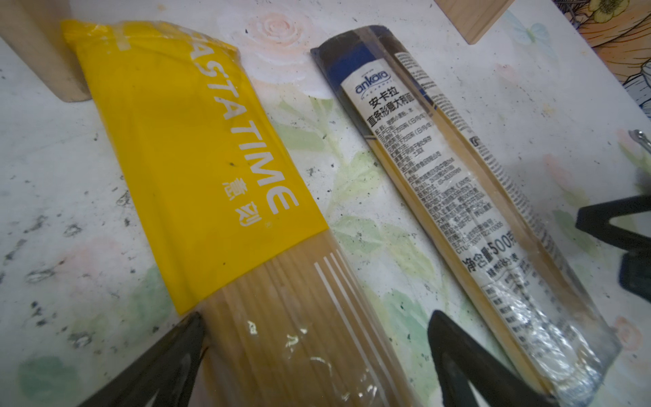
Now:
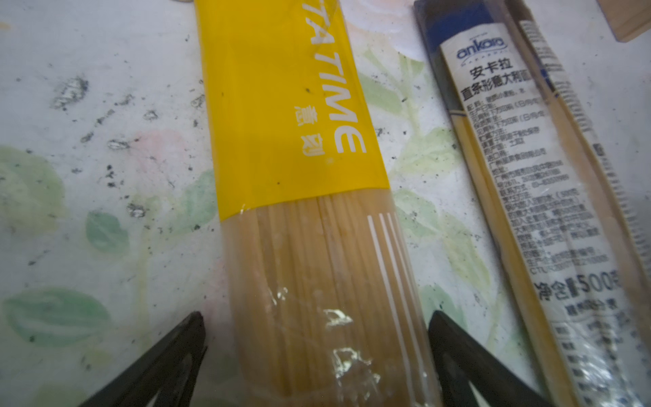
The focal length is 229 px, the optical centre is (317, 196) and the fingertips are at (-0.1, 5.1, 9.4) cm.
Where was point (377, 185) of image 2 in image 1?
[317, 230]
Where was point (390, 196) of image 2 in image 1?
[330, 234]
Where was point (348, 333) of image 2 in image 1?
[322, 380]
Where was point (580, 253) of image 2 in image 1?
[484, 226]
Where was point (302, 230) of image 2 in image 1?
[258, 300]
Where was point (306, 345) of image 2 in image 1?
out of view
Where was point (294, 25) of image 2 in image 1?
[204, 106]
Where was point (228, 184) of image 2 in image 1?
[177, 280]
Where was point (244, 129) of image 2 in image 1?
[180, 222]
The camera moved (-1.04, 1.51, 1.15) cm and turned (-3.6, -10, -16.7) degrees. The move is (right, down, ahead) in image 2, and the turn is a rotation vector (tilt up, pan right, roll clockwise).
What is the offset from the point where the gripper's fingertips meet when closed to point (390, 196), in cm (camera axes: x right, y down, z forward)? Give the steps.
Match in image 1: (330, 234)
Lens distortion: small, but non-square pixels can throw off triangulation
Estimated depth ≈ 10.8 cm
Right of the camera = (x - centre x) × depth / focal length = (390 - 317) × 10.8 / 229 = 3.4 cm
Down from the camera = (y - centre y) × depth / focal length = (196 - 196) × 10.8 / 229 = 0.0 cm
From the fingertips = (right, down, depth) - fingertips = (3.4, 0.0, 10.8) - (-0.1, 5.1, 9.4) = (3.5, -5.1, 1.4) cm
Between the fingers? no
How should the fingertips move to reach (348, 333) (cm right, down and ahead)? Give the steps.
Match in image 1: (322, 380)
Lens distortion: small, but non-square pixels can throw off triangulation
Estimated depth ≈ 8.0 cm
Right of the camera ≈ 1.1 cm
Down from the camera ≈ 4.5 cm
From the fingertips = (right, down, depth) - fingertips = (1.1, 4.5, 8.0) - (-0.1, 5.1, 9.4) = (1.2, -0.6, -1.4) cm
Between the fingers? maybe
